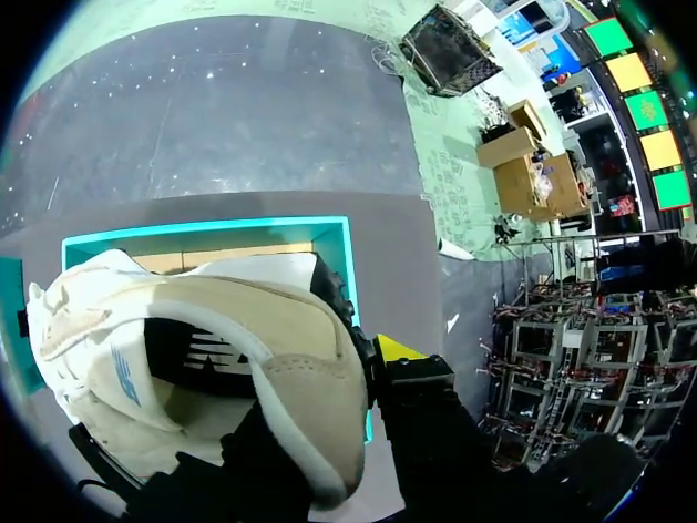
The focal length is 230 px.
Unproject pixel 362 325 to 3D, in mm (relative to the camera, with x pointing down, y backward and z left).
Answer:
(115, -414, -25)

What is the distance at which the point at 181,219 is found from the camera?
299 millimetres

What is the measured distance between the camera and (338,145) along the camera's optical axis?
127.7 cm

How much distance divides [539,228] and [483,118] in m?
1.632

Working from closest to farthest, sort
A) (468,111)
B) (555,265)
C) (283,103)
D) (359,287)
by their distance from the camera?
1. (359,287)
2. (283,103)
3. (468,111)
4. (555,265)

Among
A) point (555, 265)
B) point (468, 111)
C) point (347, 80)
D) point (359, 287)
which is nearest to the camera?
point (359, 287)

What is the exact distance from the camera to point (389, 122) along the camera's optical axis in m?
1.443

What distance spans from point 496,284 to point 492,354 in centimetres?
65.3

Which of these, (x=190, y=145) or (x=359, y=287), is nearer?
(x=359, y=287)

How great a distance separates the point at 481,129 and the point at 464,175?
881 mm

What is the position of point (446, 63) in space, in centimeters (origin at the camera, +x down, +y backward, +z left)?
(-174.7, -139.2, -85.2)

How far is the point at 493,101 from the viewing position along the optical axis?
2.224 m

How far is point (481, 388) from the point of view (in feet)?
5.561

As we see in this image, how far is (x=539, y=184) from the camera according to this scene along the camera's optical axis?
157.7cm

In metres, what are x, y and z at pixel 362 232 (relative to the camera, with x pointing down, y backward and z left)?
(-0.054, -0.425, -0.026)

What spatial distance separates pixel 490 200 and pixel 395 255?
76.44 inches

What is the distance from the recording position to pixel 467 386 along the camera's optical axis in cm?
160.4

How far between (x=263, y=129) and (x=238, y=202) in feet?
3.416

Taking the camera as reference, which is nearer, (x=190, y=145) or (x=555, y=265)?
(x=190, y=145)

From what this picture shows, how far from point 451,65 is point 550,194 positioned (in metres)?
1.549

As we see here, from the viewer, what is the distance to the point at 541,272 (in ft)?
7.551

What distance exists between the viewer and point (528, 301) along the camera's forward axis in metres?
1.573

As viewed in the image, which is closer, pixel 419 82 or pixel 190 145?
pixel 190 145
